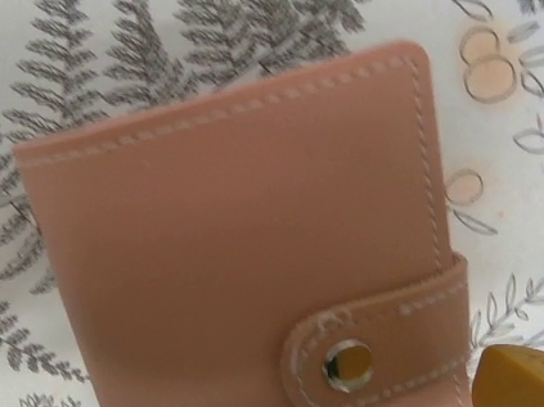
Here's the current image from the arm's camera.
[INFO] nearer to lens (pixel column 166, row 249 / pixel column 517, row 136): pixel column 166, row 249
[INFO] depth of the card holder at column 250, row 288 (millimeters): 91
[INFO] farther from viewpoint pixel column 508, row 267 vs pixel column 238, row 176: pixel column 508, row 267
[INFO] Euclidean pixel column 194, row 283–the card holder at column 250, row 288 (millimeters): 10
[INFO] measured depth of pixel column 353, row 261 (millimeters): 93
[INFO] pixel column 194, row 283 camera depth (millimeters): 89
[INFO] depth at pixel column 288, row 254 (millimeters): 90
